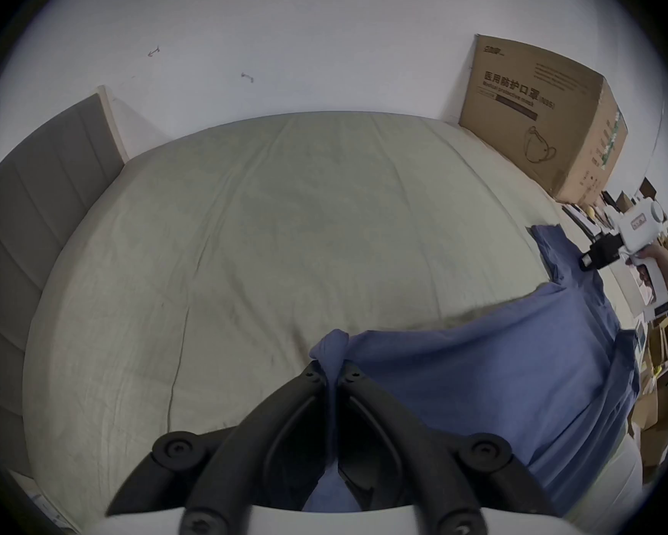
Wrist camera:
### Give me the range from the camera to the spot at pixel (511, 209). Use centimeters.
33.6 centimetres

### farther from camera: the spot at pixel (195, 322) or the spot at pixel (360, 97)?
the spot at pixel (360, 97)

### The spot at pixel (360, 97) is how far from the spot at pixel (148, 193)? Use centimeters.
78.2 centimetres

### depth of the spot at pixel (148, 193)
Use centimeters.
34.6 centimetres

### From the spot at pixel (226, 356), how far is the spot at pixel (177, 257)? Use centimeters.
15.8 centimetres

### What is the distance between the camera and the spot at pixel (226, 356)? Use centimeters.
16.8 centimetres

